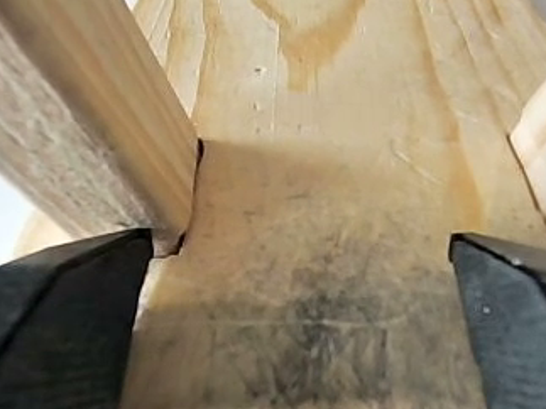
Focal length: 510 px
Compute the norm of the vector from the spot at pixel (406,222) to the seat board seen at (318,110).
Answer: 4.6 centimeters
Quick one: the seat board seen at (318,110) nearer the lens than the spot at pixel (291,274)? (yes/no)
Answer: no
How far apart are the spot at pixel (251,100) and the spot at pixel (32,26) in real space, point to point?
Answer: 8.2 centimeters
The spot at pixel (19,146) — depth?
Answer: 8.0 centimeters
closer one? the spot at pixel (332,205) / the spot at pixel (425,387)
Answer: the spot at pixel (425,387)
Taking depth into account, what's the distance between the spot at pixel (332,205) and the spot at pixel (291,274)?
Answer: 2.1 centimeters
